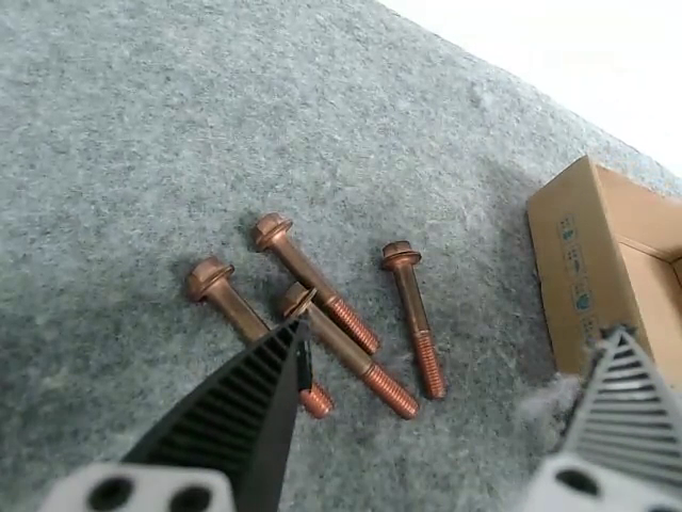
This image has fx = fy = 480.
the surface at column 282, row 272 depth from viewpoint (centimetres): 22.5
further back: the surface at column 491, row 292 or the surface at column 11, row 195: surface at column 491, row 292
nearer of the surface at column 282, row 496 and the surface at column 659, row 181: surface at column 282, row 496
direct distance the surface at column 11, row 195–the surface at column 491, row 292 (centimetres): 24.2
